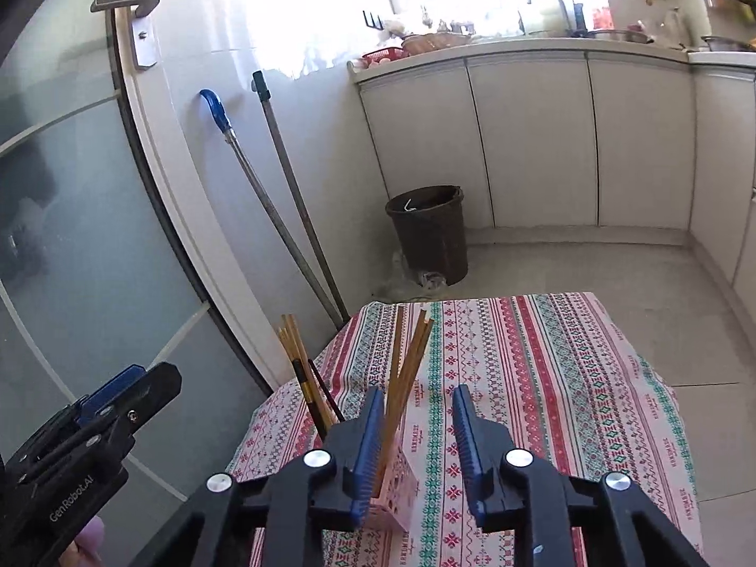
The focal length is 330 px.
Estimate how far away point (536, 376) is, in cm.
41.0
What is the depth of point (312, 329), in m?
0.803
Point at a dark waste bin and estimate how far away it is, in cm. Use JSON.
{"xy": [425, 216], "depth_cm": 93.9}
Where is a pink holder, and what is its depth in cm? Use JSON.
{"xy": [390, 510], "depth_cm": 25.5}
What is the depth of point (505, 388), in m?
0.408
